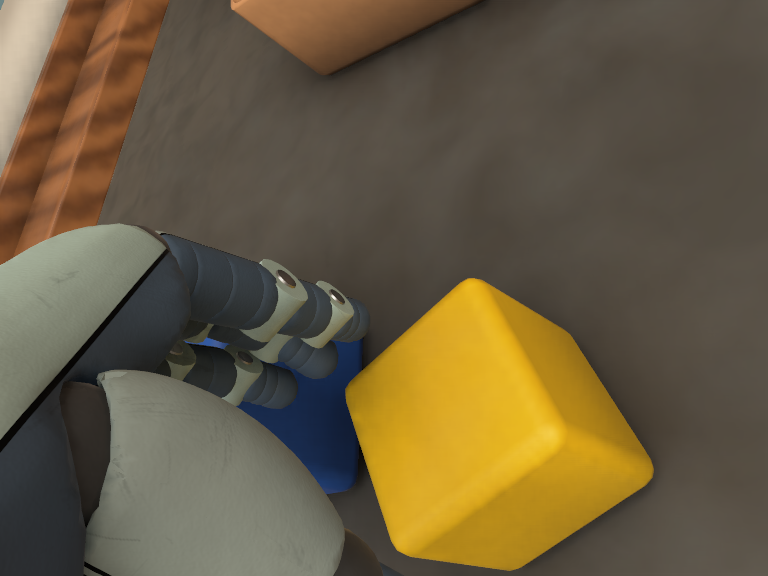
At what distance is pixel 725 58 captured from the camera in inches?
7.77

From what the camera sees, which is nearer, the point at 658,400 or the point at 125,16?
the point at 658,400

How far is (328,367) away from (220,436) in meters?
0.106

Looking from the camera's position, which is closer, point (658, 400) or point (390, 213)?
point (658, 400)

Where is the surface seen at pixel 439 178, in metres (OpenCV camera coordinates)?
(0.021, -0.041, 0.263)

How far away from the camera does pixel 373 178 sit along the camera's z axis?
291 mm

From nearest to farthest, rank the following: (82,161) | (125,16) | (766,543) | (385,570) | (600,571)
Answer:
(385,570)
(766,543)
(600,571)
(82,161)
(125,16)

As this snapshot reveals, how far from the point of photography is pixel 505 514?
154 mm

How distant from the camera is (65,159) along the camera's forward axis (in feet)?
2.050

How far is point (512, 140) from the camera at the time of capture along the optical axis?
9.59 inches

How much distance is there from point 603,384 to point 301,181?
0.617 ft

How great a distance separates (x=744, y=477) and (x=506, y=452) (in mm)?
58

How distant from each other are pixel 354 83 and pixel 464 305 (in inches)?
7.64

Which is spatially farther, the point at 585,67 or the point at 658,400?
the point at 585,67

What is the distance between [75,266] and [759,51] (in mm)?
185

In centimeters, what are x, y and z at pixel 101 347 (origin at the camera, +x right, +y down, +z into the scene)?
(-3.5, 0.7, 8.6)

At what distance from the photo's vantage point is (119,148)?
642 millimetres

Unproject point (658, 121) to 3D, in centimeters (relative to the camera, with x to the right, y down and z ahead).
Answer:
(8.1, -4.9, 20.5)

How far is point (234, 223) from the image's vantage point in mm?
360

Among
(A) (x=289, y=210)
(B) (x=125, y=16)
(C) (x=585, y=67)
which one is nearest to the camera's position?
(C) (x=585, y=67)

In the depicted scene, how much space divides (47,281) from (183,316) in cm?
2.2

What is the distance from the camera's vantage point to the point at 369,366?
180 mm

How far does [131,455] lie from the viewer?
0.243 feet
